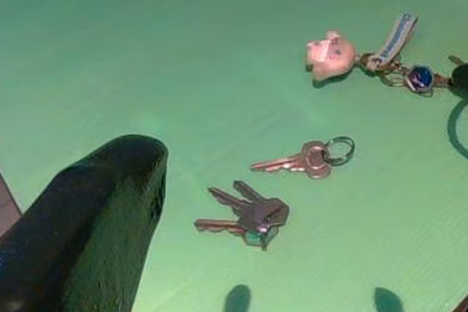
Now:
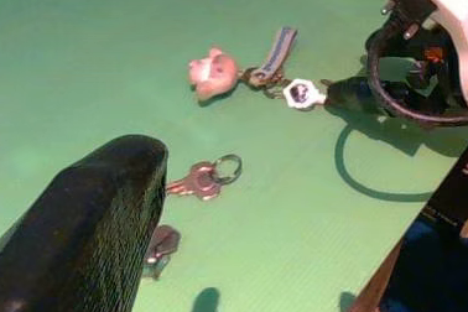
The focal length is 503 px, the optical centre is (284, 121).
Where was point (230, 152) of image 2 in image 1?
[343, 134]
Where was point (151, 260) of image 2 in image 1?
[263, 230]
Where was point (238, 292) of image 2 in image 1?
[341, 276]
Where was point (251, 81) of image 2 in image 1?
[369, 65]
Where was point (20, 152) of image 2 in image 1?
[143, 115]
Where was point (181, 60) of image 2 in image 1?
[298, 40]
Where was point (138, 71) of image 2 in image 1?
[255, 48]
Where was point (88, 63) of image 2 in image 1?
[208, 37]
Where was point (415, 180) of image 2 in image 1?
out of view
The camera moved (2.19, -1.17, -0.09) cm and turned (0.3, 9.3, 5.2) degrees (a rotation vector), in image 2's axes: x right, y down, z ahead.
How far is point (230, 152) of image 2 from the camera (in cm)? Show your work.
Match in image 1: (343, 134)
Lens distortion: small
Corrected for the turn = (343, 134) rotated by (-0.3, -9.3, -5.2) degrees = (262, 135)
Parallax in x = 262 − 230 = 32 px
Pixels from centre = 262 − 284 = -22 px
Depth = (focal length × move right − pixels from centre × move ahead) ÷ parallax = (503 × 2.19 − (-22) × (-0.09)) ÷ 32 = (1101.57 − 1.98) ÷ 32 = 1099.59 ÷ 32 = 34.4 cm
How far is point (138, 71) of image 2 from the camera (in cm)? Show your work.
Match in image 1: (255, 48)
Lens distortion: small
Corrected for the turn = (255, 48) rotated by (-0.3, -9.3, -5.2) degrees = (165, 56)
Parallax in x = 165 − 138 = 27 px
Pixels from centre = 165 − 284 = -119 px
Depth = (focal length × move right − pixels from centre × move ahead) ÷ parallax = (503 × 2.19 − (-119) × (-0.09)) ÷ 27 = (1101.57 − 10.71) ÷ 27 = 1090.86 ÷ 27 = 40.4 cm
